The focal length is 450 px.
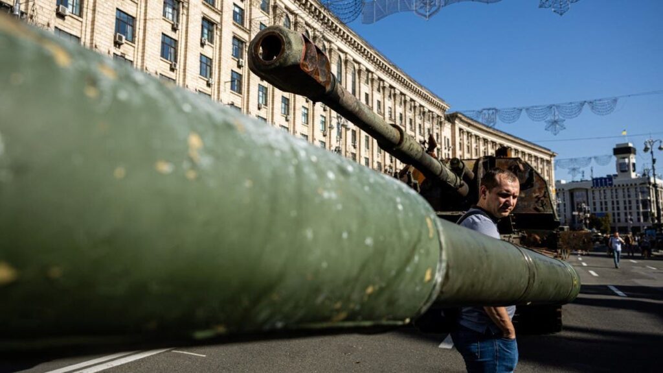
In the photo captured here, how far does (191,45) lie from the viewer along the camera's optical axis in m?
25.0

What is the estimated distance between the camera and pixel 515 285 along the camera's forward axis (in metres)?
1.22

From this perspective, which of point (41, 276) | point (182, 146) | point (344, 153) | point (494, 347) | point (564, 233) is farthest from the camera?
point (344, 153)

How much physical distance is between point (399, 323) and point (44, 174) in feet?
2.09

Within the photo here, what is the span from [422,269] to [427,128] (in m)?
53.7

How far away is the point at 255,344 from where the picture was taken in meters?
5.65

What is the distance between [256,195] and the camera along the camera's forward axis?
571 mm

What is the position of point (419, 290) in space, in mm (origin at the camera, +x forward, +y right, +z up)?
(834, 162, -191)

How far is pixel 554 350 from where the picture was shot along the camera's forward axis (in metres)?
5.70

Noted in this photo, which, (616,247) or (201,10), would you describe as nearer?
(616,247)

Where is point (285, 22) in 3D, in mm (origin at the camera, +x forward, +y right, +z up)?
(29500, -2976, 10681)

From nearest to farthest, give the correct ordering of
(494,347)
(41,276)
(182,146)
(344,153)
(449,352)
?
(41,276) < (182,146) < (494,347) < (449,352) < (344,153)

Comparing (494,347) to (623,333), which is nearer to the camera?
(494,347)

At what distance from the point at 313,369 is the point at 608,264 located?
23.2m

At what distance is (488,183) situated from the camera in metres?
2.76

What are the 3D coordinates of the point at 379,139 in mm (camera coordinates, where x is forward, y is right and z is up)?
(4023, 429, 420)

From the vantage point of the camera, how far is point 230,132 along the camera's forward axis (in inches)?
23.0

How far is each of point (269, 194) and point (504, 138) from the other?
7504 cm

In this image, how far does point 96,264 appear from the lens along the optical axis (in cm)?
46

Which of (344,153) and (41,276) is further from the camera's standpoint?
(344,153)

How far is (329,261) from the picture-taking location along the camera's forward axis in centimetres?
65

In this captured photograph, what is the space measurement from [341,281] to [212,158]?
0.90 feet

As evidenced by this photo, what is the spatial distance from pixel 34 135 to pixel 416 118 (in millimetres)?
51720
